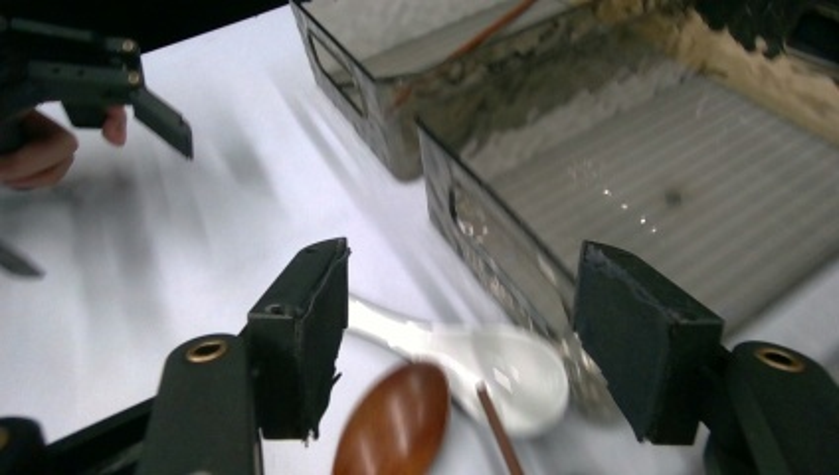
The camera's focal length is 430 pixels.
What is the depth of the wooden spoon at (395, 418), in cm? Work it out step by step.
True span ≈ 4.3 cm
Edges: (349, 418), (448, 418)
Apparent span = 448 - 349 = 99 px
Depth = focal length × true span / apparent span = 430 × 4.3 / 99 = 18.7 cm
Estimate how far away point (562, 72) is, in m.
0.247
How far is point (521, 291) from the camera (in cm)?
18.7
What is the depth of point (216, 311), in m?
0.241
